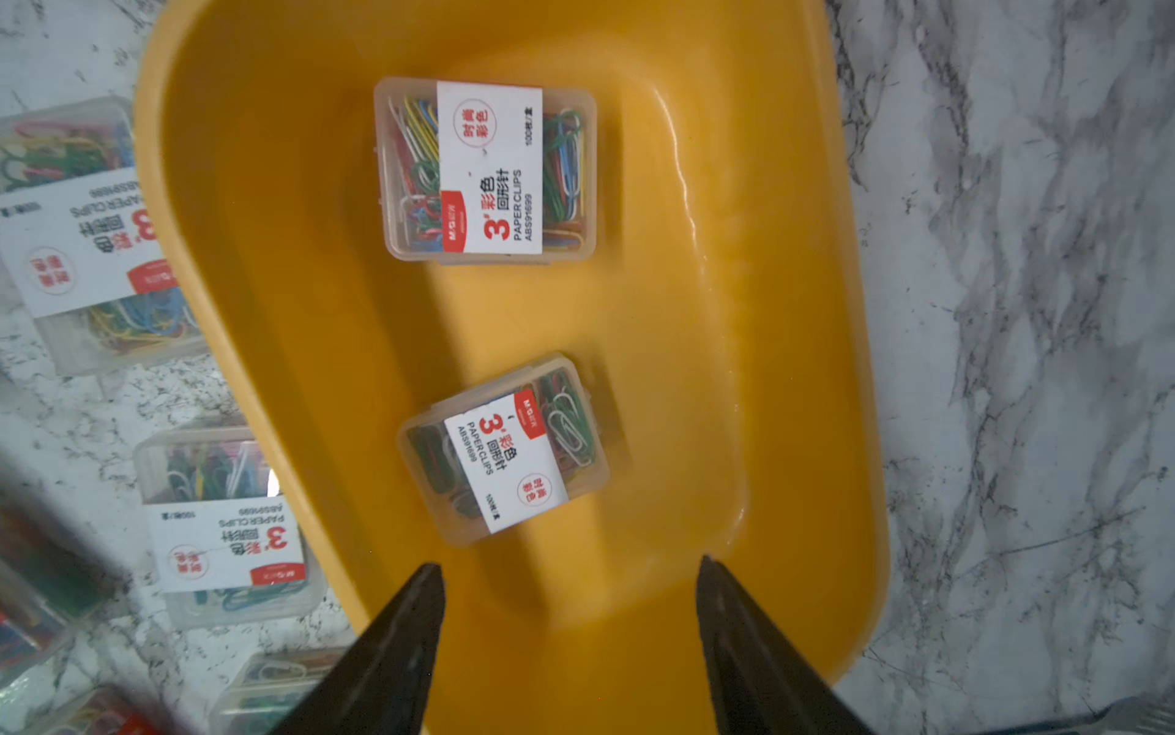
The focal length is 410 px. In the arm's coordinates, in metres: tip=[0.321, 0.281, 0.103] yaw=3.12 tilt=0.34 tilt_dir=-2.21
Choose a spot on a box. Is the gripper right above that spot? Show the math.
Box: at (475, 509)
Where the gripper would land: (542, 469)
Gap right in the picture: about -0.025 m
Gap up in the picture: about -0.014 m
Picture right, in the arm's axes = (cos(yaw), sin(yaw)) = (cos(3.12), sin(3.12)) = (-1.000, 0.022)
Picture up, in the arm's axes = (-sin(yaw), cos(yaw)) = (-0.022, -1.000)
Move = gap right * picture right + gap up * picture up = -0.025 * (-1.000, 0.022) + (-0.014) * (-0.022, -1.000) = (0.025, 0.013) m
Target = tip + move = (0.321, 0.281) + (0.025, 0.013) = (0.346, 0.294) m
Length of the move = sqrt(0.025^2 + 0.013^2) = 0.028 m
Lined up (within 0.02 m)? 0.028 >= 0.02, so no
